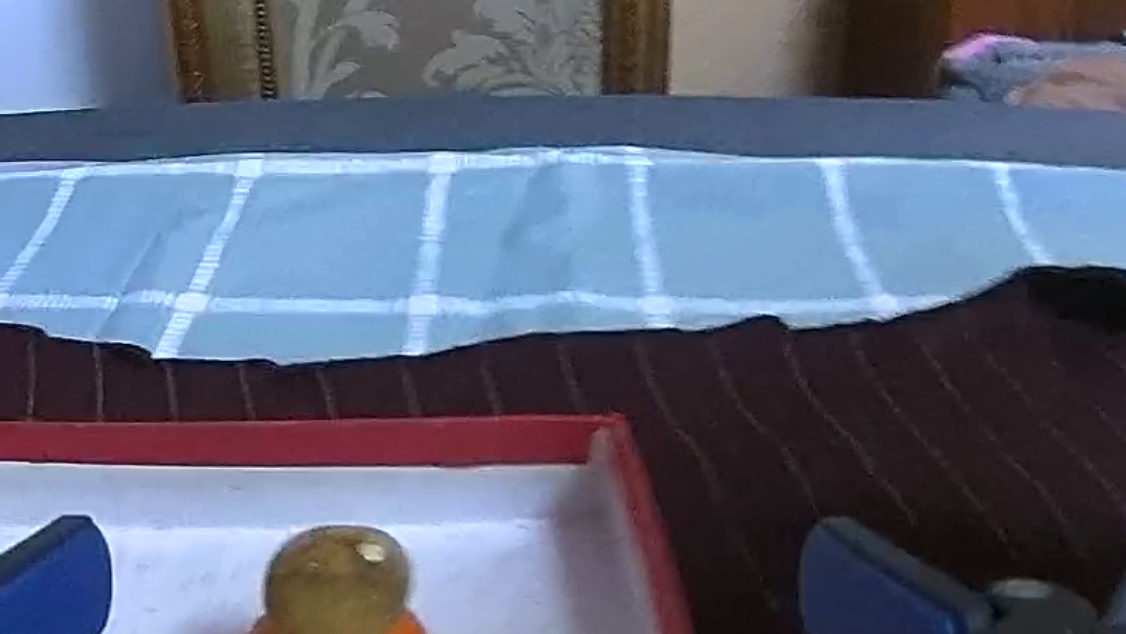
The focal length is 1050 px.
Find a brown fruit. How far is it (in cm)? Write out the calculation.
Position in the image: (337, 586)
Opposite edges: (265, 594), (407, 594)
Apparent size = 407 − 265 = 142 px
Actual size ≈ 2.9 cm
Depth = focal length × actual size / apparent size = 1050 × 2.9 / 142 = 21.4 cm
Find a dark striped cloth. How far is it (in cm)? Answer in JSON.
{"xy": [1001, 434], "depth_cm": 30.8}
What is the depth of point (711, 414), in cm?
32.6
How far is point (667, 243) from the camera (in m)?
0.432
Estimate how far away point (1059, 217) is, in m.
0.433
